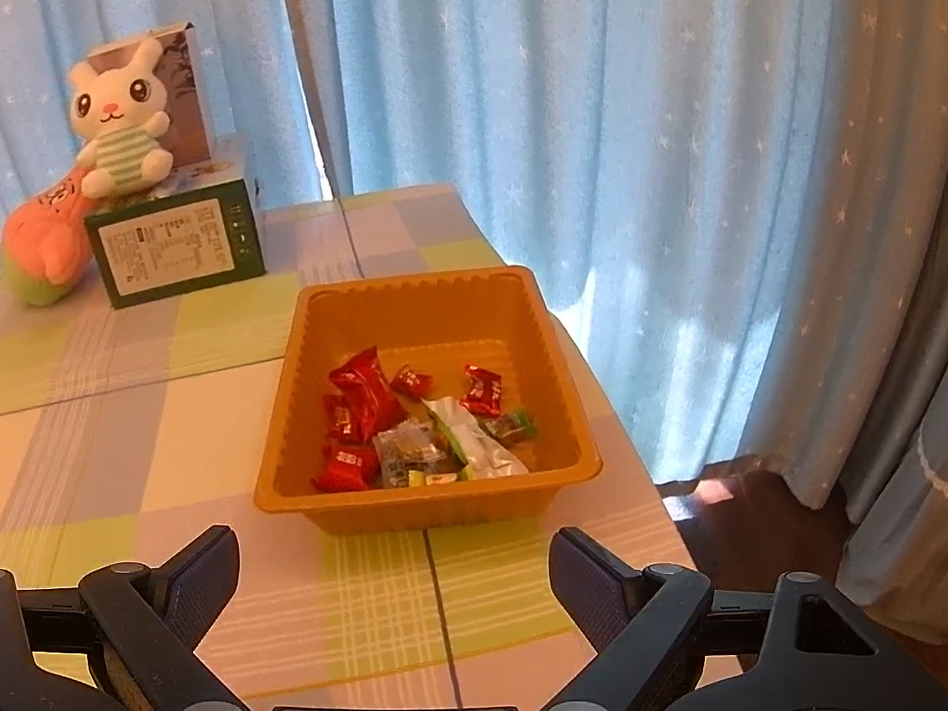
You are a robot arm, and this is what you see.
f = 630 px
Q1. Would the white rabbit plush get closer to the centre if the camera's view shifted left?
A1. Yes.

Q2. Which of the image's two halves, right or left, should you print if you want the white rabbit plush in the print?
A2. Left.

